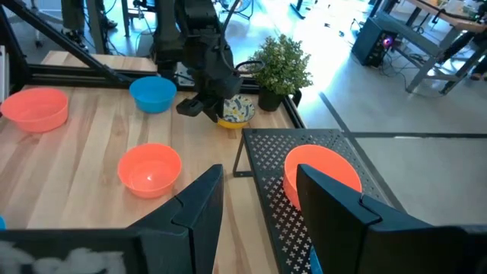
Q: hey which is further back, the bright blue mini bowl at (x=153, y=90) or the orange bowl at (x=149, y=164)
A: The bright blue mini bowl sits farther back.
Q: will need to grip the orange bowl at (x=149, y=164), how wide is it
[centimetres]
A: Somewhere near 11 centimetres.
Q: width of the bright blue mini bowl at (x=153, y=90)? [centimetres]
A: I'd put it at 11 centimetres.
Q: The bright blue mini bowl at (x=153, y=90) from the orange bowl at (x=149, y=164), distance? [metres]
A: approx 0.26 metres
